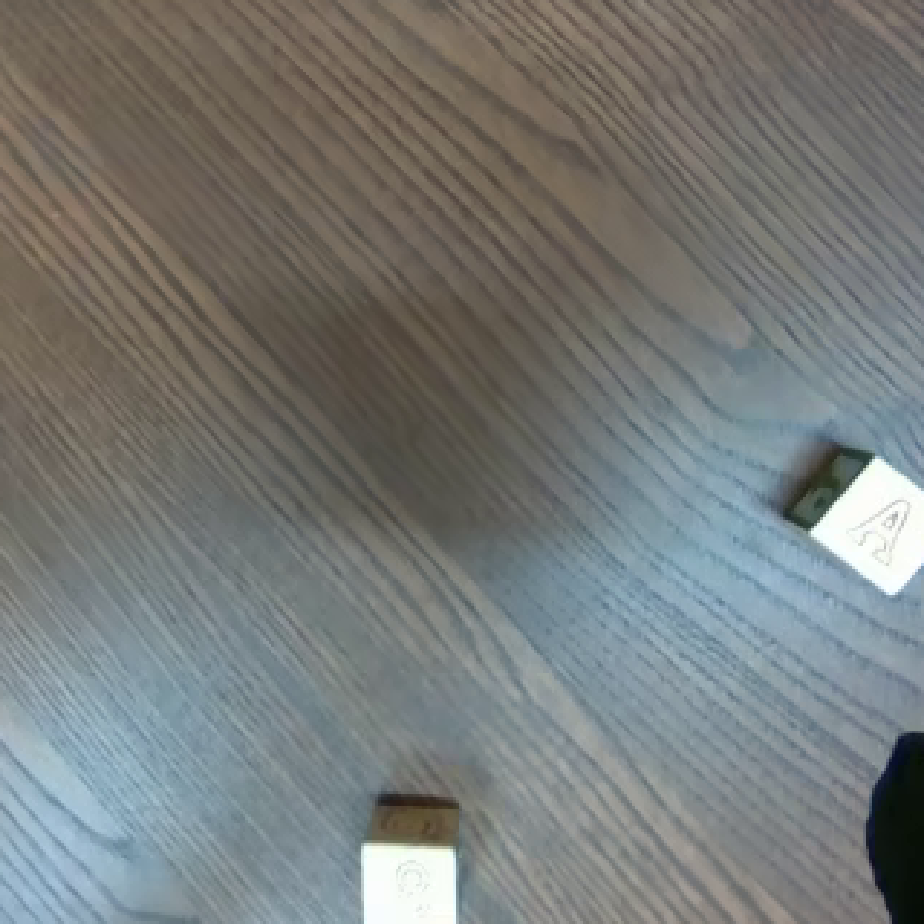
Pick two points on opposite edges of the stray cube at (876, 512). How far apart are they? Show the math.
True size ≈ 3.0 cm
Opposite edges: (841, 559), (904, 476)
Apparent size = sqrt((904 - 841)^2 + (559 - 476)^2) = 104 px
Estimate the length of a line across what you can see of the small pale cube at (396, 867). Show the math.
True size ≈ 3.0 cm
Opposite edges: (361, 866), (454, 869)
Apparent size = sqrt((454 - 361)^2 + (869 - 866)^2) = 93 px
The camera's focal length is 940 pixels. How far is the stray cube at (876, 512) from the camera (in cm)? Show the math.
Distance from the camera = focal length * true size / apparent size = 940 * 3.0 / 104 = 27.1 cm
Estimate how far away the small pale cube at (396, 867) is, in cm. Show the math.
Distance from the camera = focal length * true size / apparent size = 940 * 3.0 / 93 = 30.3 cm
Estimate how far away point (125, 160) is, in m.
0.329
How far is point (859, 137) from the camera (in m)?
0.292
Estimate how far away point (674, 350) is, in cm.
30.6
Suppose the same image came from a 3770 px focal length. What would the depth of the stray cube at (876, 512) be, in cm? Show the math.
Distance from the camera = focal length * true size / apparent size = 3770 * 3.0 / 104 = 108.8 cm
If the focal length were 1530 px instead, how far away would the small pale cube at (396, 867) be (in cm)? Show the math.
Distance from the camera = focal length * true size / apparent size = 1530 * 3.0 / 93 = 49.4 cm
